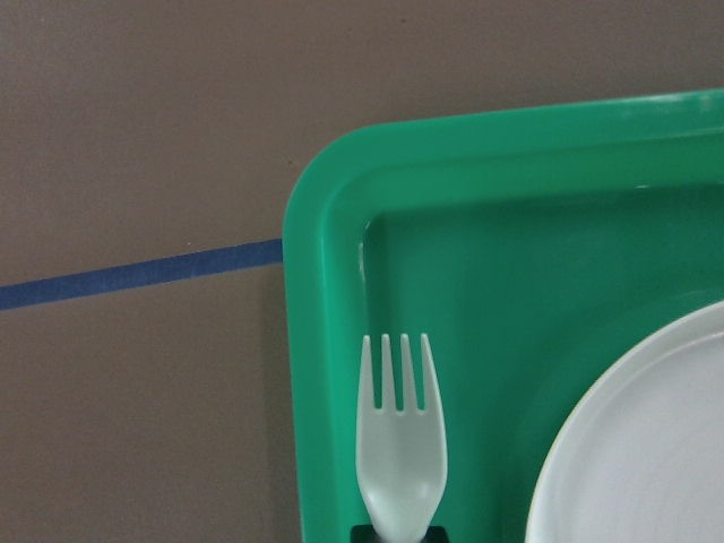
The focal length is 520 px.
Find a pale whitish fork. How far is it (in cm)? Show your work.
Pixel: (401, 441)
Edges: (356, 438), (445, 438)
Size in the image = 445 − 356 = 89 px
Physical size ≈ 2.5 cm
Depth = focal length × physical size ÷ size in the image = 520 × 2.5 ÷ 89 = 14.6 cm
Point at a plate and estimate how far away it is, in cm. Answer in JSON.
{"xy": [631, 474], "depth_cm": 18.4}
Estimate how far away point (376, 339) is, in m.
0.20
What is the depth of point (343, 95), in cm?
21.2
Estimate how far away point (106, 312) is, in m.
0.22
